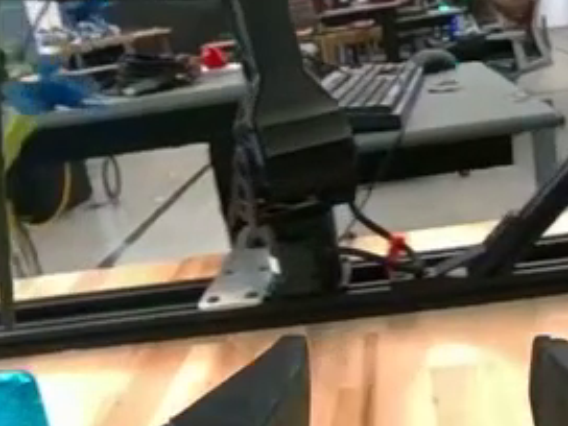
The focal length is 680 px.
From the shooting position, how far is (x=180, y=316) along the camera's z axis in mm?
534

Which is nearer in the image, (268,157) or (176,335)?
(268,157)

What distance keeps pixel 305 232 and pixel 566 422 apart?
1.408ft

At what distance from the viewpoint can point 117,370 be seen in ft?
1.652

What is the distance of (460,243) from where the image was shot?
0.602m

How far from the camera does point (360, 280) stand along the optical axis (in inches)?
21.28

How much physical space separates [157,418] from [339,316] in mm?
155

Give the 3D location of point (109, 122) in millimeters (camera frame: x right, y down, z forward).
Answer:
(-205, -108, 844)

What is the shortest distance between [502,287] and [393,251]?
0.091 m

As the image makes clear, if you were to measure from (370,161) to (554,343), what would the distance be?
2.382ft

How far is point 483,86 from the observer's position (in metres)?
1.040

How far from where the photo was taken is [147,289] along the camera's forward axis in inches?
23.53

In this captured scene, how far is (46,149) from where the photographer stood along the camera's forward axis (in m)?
0.874

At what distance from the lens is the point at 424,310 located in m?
0.502

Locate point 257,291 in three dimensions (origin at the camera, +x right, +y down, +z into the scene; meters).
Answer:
(-0.019, 0.062, 0.538)

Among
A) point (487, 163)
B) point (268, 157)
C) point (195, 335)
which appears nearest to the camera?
point (268, 157)

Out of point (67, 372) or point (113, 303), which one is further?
point (113, 303)

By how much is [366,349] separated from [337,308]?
0.056m

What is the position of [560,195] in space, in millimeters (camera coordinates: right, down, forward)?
(197, -13, 463)

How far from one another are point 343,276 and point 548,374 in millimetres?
440

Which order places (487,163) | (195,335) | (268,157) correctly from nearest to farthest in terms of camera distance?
(268,157), (195,335), (487,163)

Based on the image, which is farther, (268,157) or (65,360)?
(65,360)

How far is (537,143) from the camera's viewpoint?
0.842 meters
